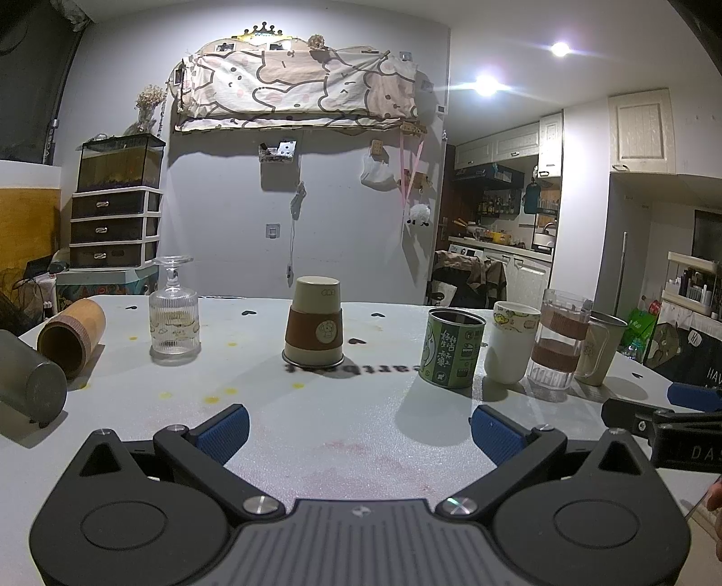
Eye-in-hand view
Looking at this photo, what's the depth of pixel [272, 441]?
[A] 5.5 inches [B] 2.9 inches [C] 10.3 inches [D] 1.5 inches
C
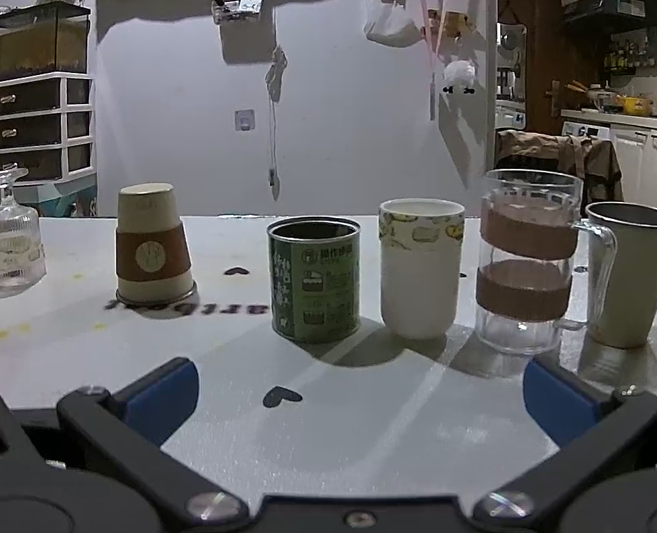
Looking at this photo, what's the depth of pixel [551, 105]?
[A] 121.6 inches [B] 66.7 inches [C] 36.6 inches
A
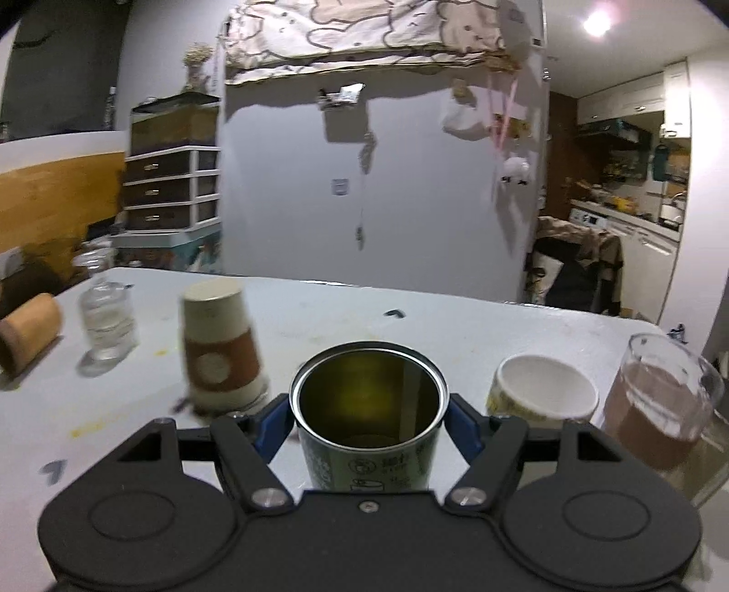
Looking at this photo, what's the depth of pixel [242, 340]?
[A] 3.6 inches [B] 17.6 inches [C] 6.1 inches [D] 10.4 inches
D
